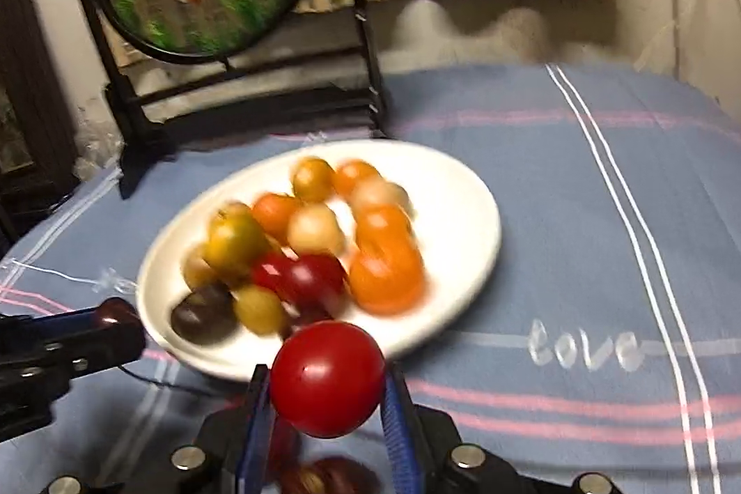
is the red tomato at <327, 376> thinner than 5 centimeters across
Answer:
Yes.
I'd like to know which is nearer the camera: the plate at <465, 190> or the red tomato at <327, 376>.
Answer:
red tomato
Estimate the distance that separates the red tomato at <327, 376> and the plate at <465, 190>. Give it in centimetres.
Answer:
23.1
